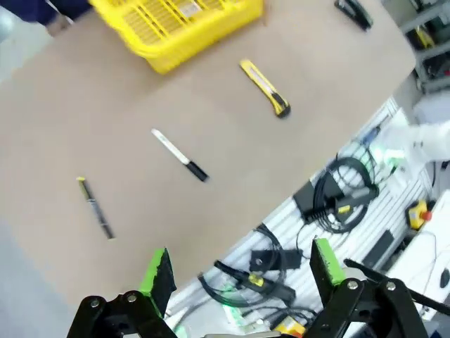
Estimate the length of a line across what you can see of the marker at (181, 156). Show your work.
True size ≈ 13.9 cm
Edges: (152, 128), (206, 180)
Size in pixels = √((206 - 152)² + (180 - 128)²) = 75 px
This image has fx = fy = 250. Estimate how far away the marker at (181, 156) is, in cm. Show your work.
Distance from the camera = focal length × true size / size in pixels = 250 × 13.9 / 75 = 46.3 cm
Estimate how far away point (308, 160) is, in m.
0.521
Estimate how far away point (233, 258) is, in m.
0.648
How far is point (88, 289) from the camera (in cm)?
43.5
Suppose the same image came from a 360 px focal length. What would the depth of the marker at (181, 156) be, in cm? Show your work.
Distance from the camera = focal length × true size / size in pixels = 360 × 13.9 / 75 = 66.7 cm
